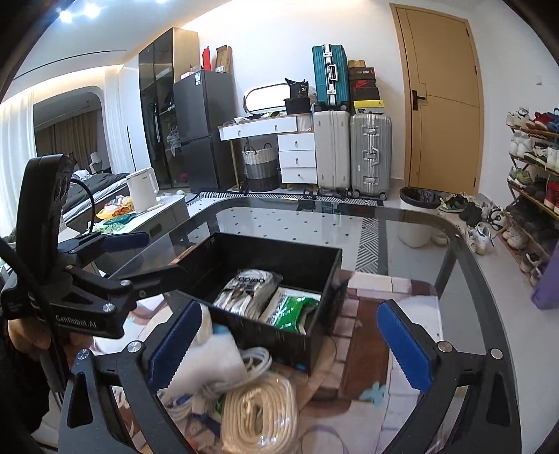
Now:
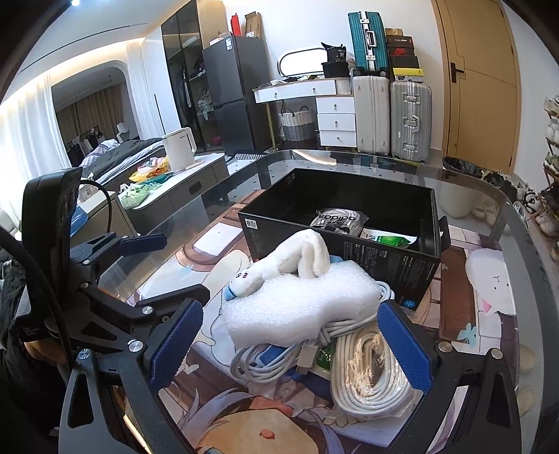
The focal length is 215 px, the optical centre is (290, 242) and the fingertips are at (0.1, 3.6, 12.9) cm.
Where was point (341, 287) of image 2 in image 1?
[212, 358]
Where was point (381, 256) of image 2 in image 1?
[258, 331]
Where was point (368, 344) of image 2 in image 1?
[249, 401]
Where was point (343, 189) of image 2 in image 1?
[261, 250]
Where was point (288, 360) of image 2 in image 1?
[189, 406]
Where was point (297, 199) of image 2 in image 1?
[219, 260]
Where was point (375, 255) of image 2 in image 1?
[252, 329]
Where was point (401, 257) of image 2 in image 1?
[272, 333]
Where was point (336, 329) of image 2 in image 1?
[218, 387]
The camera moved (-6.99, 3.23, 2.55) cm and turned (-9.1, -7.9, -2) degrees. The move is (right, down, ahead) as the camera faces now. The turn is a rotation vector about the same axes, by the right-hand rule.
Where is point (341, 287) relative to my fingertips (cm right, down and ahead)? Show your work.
Match in image 1: (212, 358)
Lens distortion: too large to triangulate
Estimated depth ≈ 12.6 cm
Right of the camera ≈ 3.1 cm
Down from the camera ≈ 2.8 cm
From the fingertips = (right, down, depth) - fingertips = (3.1, 2.8, 12.6) - (0.1, 3.6, 12.9) = (3.0, -0.8, -0.3) cm
Would closing now pinch that exact spot? maybe
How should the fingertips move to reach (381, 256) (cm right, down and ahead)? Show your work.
Match in image 1: (258, 331)
Lens distortion: too large to triangulate
Estimated depth ≈ 14.4 cm
Right of the camera ≈ 6.5 cm
Down from the camera ≈ 1.1 cm
From the fingertips = (right, down, depth) - fingertips = (6.5, 1.1, 14.4) - (0.1, 3.6, 12.9) = (6.4, -2.5, 1.5) cm
Would closing now pinch that exact spot? no
